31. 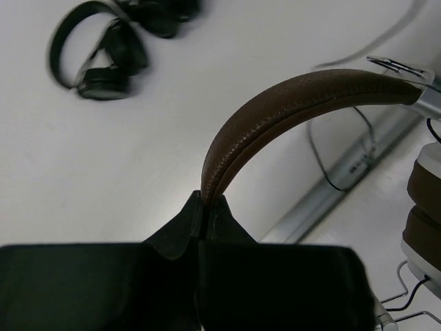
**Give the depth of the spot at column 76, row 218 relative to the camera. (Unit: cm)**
The spot at column 76, row 218 sits about 44.6 cm away.

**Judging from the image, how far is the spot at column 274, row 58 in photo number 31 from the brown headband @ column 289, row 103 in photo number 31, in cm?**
They're about 32.4 cm apart.

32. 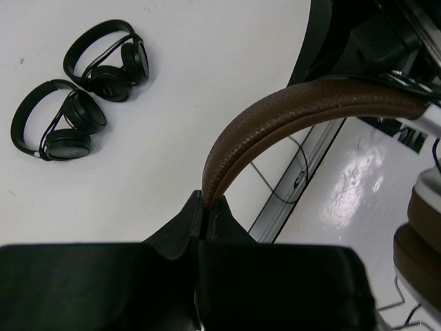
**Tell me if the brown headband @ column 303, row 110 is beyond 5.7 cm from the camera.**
Yes

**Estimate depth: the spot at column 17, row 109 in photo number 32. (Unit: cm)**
The depth is 48.1 cm.

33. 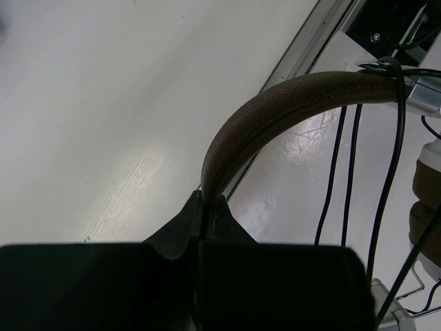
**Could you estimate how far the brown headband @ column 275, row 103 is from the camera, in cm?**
About 10.7 cm.

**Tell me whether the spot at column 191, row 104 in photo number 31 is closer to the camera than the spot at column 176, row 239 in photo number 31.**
No

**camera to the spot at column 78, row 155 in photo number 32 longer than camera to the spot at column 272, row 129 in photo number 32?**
Yes

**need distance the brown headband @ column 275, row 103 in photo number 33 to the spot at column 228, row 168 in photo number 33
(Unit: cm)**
~3.2 cm

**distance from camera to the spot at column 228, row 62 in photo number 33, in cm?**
Looks like 35.6 cm.

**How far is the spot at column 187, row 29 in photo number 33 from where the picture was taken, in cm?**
Somewhere near 34.8 cm.

